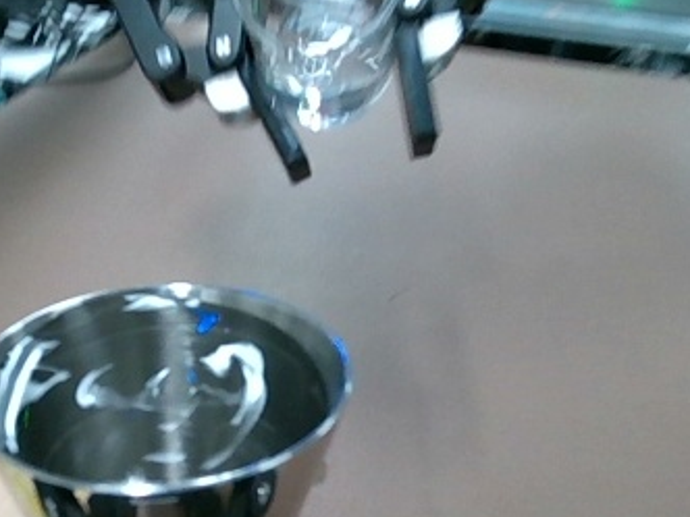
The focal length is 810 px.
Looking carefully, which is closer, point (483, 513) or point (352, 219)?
point (483, 513)

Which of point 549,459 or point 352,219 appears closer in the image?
point 549,459

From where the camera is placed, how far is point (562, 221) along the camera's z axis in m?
0.685

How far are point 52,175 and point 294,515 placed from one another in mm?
592

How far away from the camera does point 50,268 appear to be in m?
0.496

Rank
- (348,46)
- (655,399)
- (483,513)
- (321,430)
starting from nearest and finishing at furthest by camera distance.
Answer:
1. (321,430)
2. (348,46)
3. (483,513)
4. (655,399)

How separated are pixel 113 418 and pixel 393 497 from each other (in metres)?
0.264

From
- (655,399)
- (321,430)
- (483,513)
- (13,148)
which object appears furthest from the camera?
(13,148)

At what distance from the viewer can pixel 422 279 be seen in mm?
556

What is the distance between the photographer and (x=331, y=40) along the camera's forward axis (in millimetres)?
299

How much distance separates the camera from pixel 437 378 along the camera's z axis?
1.470 feet

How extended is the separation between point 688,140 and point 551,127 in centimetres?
15.6

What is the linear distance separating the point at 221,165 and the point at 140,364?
60.0 centimetres

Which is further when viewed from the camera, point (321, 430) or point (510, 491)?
point (510, 491)

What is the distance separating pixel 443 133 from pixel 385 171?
0.146m

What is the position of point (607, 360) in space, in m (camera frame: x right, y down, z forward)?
(0.153, 0.061, 0.493)

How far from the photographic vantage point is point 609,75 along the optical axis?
48.15 inches

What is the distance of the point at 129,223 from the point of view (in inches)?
22.53

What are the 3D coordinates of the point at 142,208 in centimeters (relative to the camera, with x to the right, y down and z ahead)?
(-15.3, -3.8, 59.8)

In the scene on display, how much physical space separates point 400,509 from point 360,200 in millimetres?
353

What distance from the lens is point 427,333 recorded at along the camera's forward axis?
0.491 m

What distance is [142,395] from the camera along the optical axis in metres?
0.115

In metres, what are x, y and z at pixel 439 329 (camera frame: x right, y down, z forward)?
(0.056, 0.043, 0.498)
